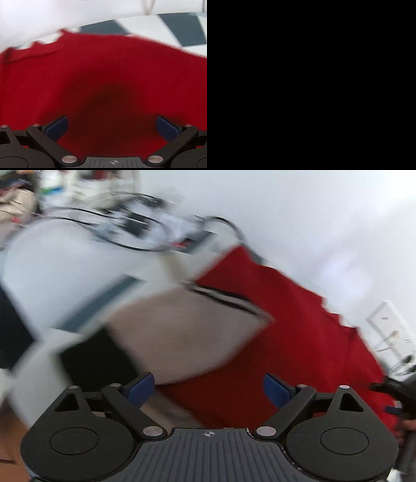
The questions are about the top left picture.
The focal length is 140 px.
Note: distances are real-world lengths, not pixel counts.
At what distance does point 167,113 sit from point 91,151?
0.098m

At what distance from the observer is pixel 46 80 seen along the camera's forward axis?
224 mm

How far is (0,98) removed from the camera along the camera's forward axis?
22.3cm

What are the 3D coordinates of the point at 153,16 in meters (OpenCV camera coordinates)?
(0.109, -0.152, 0.289)

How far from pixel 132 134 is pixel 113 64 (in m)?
0.099

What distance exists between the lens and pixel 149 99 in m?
0.170

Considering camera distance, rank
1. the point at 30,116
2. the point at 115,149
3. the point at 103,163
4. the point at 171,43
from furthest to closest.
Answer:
the point at 171,43
the point at 30,116
the point at 115,149
the point at 103,163

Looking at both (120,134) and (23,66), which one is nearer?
(120,134)

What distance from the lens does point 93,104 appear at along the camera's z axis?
0.595 feet

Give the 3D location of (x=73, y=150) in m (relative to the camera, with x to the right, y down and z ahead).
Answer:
(-0.035, 0.076, 0.154)

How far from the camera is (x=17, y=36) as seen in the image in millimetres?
318

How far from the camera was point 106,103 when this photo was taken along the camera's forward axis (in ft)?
0.586

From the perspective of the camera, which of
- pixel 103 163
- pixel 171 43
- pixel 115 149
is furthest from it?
pixel 171 43

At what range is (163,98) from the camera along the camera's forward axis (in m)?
0.167

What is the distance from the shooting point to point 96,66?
20.9 centimetres

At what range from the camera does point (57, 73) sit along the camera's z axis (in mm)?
225

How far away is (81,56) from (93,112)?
93 mm

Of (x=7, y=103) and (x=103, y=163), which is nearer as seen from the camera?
(x=103, y=163)

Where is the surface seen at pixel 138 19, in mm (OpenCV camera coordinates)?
(74, -139, 287)

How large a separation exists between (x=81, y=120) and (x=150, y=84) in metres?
0.098

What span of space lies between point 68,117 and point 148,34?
0.662 feet

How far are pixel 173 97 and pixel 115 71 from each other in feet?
0.274
